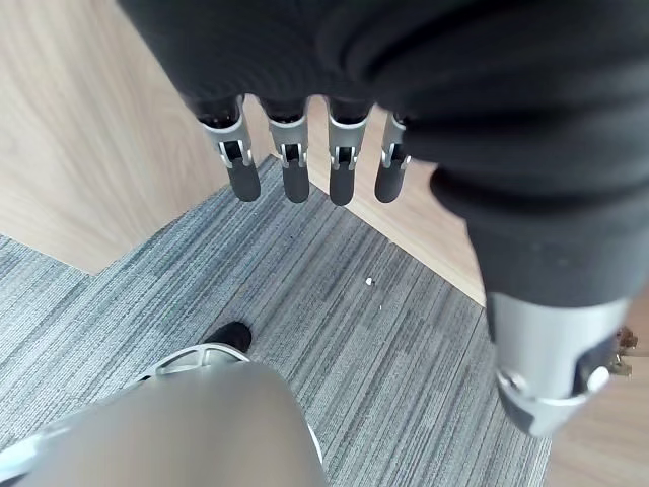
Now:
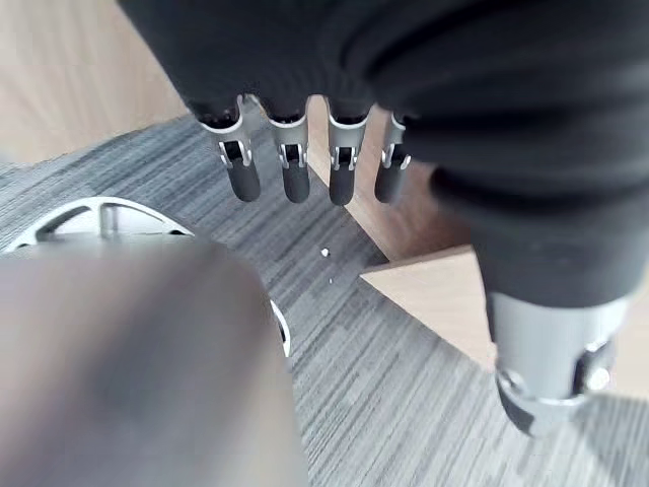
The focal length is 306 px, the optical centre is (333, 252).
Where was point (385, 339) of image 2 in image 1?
[450, 355]
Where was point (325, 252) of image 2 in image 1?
[368, 281]
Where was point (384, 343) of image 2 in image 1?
[450, 359]
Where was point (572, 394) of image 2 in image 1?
on the gripper
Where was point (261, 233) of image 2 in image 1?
[305, 278]
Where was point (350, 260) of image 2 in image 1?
[395, 283]
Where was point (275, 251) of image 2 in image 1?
[321, 291]
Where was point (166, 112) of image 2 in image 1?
[200, 192]
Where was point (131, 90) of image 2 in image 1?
[168, 188]
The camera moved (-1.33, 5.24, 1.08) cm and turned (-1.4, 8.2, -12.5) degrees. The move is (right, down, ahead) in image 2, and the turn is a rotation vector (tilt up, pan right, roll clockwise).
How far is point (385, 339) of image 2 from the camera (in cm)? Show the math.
Match in image 1: (450, 355)
Lens distortion: small
With the camera's turn undone = (450, 355) rotated by (1.4, -8.2, 12.5) degrees = (379, 360)
Parallax in y = 360 − 339 = 21 px
Pixels from centre = 360 − 252 = 108 px
Depth = (focal length × move down − pixels from centre × move ahead) ÷ parallax = (306 × 5.24 − 108 × 1.08) ÷ 21 = (1603.44 − 116.64) ÷ 21 = 1486.8 ÷ 21 = 70.8 cm
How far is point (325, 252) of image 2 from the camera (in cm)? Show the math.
Match in image 1: (368, 281)
Lens distortion: small
With the camera's turn undone = (368, 281) rotated by (1.4, -8.2, 12.5) degrees = (318, 275)
Parallax in y = 275 − 252 = 23 px
Pixels from centre = 275 − 252 = 23 px
Depth = (focal length × move down − pixels from centre × move ahead) ÷ parallax = (306 × 5.24 − 23 × 1.08) ÷ 23 = (1603.44 − 24.84) ÷ 23 = 1578.6 ÷ 23 = 68.6 cm
